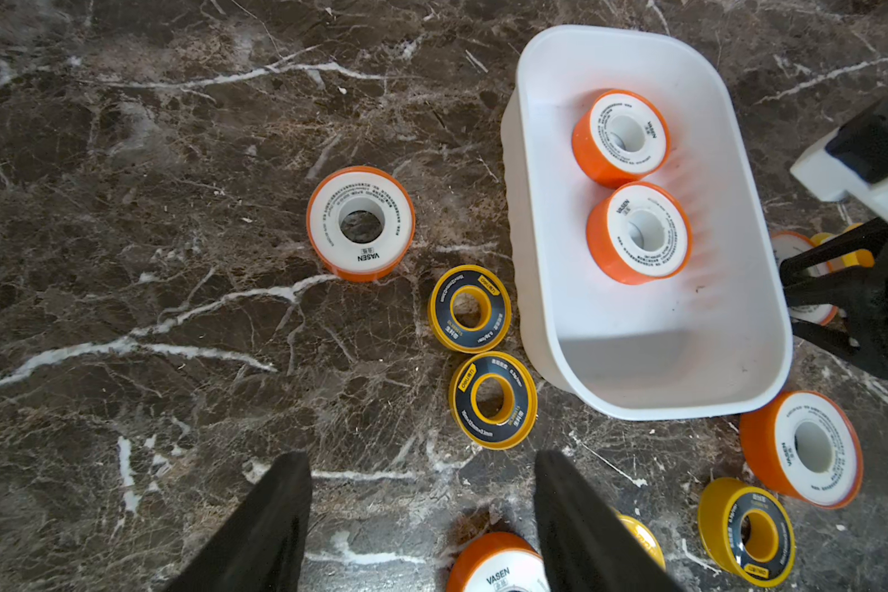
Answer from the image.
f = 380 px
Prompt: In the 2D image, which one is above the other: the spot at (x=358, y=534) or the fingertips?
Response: In the 2D image, the fingertips are above the spot at (x=358, y=534).

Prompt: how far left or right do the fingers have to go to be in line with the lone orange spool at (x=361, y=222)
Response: Should be 0.042 metres to the left.

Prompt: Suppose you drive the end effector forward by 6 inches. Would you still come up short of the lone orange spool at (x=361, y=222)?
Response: yes

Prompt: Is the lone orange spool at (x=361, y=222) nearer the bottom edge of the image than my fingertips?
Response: No.

